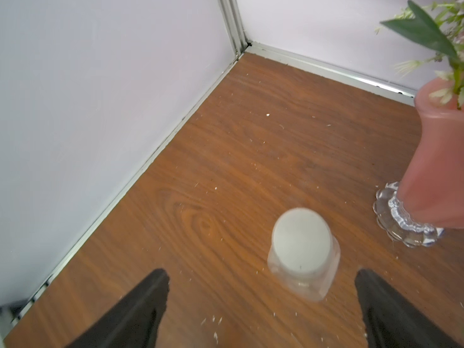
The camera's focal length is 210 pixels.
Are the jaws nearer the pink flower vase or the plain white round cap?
the plain white round cap
